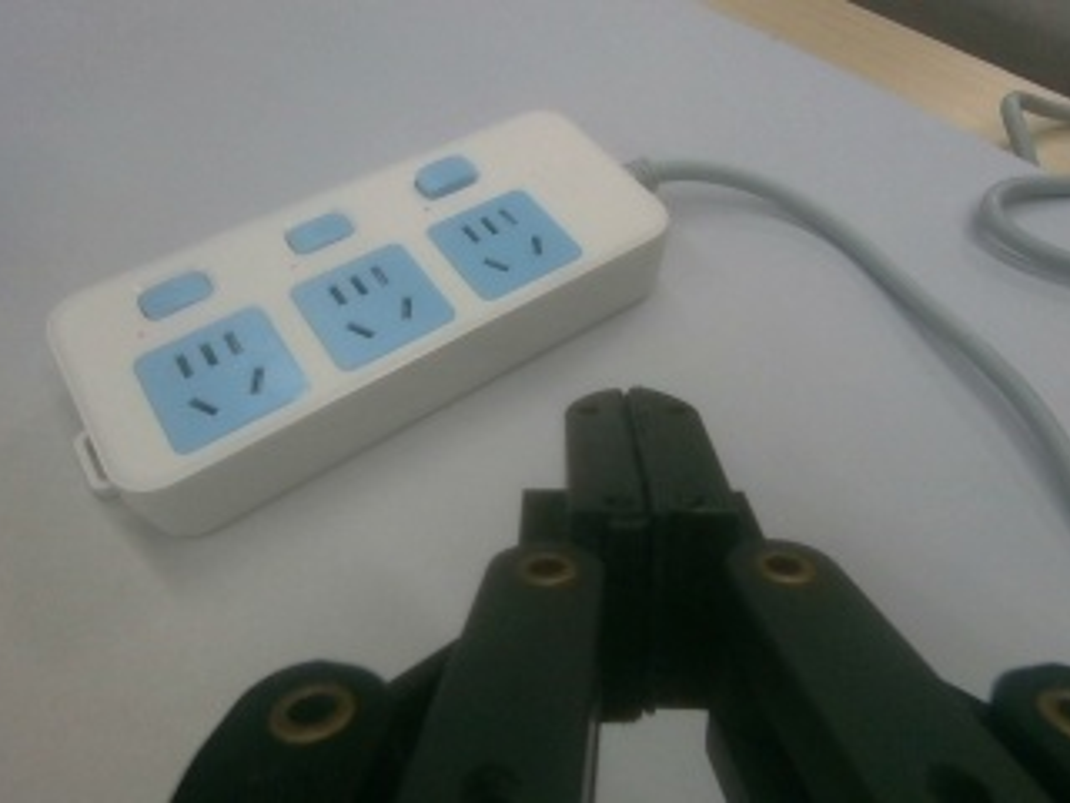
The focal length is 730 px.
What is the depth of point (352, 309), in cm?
19.4
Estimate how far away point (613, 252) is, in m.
0.21
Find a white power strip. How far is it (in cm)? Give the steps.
Position in the image: (262, 349)
Edges: (81, 436), (657, 201)
Span in the image = √((657 − 81)² + (436 − 201)²) = 622 px
Physical span ≈ 16.8 cm
Depth = focal length × physical span / span in the image = 730 × 16.8 / 622 = 19.7 cm
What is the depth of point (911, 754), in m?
0.05
